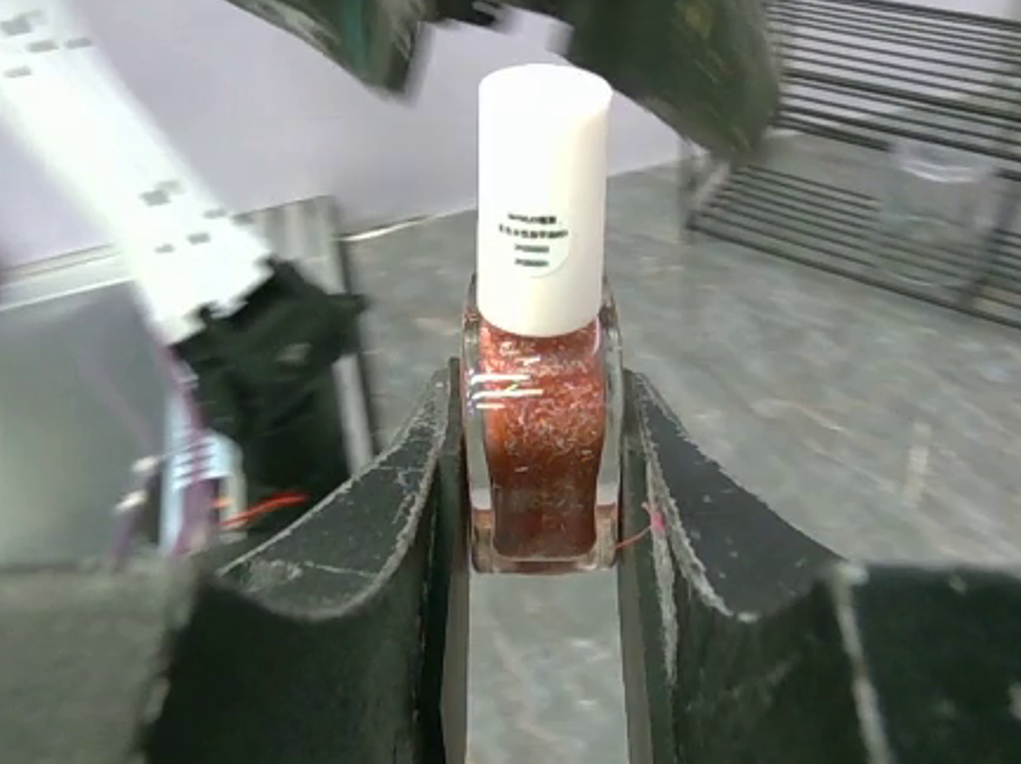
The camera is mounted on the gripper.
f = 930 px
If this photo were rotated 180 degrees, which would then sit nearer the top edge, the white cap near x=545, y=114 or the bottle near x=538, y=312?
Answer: the bottle
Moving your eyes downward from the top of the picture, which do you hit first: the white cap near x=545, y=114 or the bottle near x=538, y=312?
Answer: the white cap
